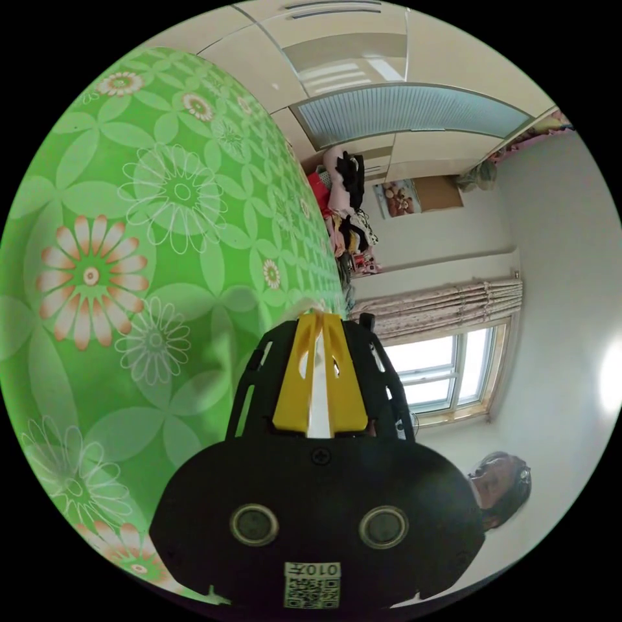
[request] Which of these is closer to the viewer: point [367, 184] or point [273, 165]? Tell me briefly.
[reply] Pretty sure it's point [273, 165].
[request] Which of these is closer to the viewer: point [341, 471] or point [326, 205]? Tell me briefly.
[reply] Pretty sure it's point [341, 471].
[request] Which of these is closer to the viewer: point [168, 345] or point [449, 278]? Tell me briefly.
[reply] Pretty sure it's point [168, 345].
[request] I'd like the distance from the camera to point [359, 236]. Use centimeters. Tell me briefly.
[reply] I'd say 161.0cm.
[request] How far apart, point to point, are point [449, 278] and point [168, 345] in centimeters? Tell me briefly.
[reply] Approximately 241.2cm.
